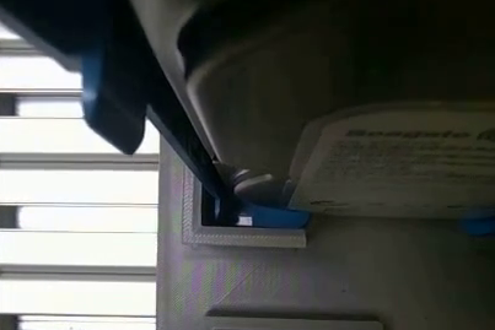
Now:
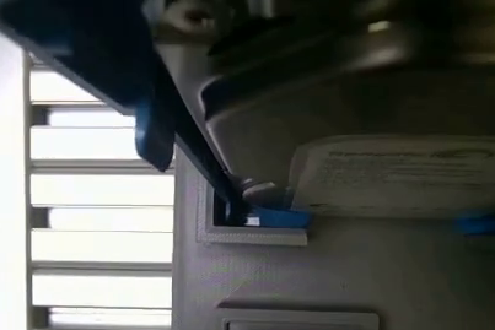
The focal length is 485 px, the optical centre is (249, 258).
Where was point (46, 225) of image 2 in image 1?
[14, 225]
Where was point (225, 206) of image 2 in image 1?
[214, 204]
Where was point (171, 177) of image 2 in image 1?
[154, 172]
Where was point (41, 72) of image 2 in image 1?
[7, 57]
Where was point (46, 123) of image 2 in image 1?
[14, 113]
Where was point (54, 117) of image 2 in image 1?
[23, 107]
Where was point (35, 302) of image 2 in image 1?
[1, 309]
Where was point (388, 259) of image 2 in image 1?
[391, 262]
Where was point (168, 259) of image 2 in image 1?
[152, 262]
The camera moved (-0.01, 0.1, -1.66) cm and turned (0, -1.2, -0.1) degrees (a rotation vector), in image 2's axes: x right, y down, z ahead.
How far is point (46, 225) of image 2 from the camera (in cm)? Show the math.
Match in image 1: (14, 225)
Lens distortion: small
With the camera's turn undone = (14, 225) rotated by (0, 1.2, 0.1) degrees = (26, 225)
Parallax in x = 26 - 46 = -20 px
Pixels from centre = 26 - 249 = -223 px
Depth = (focal length · move right - pixels from centre · move ahead) / parallax = (485 · (-0.01) - (-223) · (-1.66)) / (-20) = (-4.85 - 370.18) / (-20) = -375.03 / (-20) = 18.8 cm
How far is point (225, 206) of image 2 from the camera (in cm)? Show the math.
Match in image 1: (214, 204)
Lens distortion: small
With the camera's turn undone = (214, 204) rotated by (0, 1.2, 0.1) degrees = (224, 204)
Parallax in y = 204 - 206 = -2 px, too small to triangulate
Depth by eye ≈ 14.7 cm
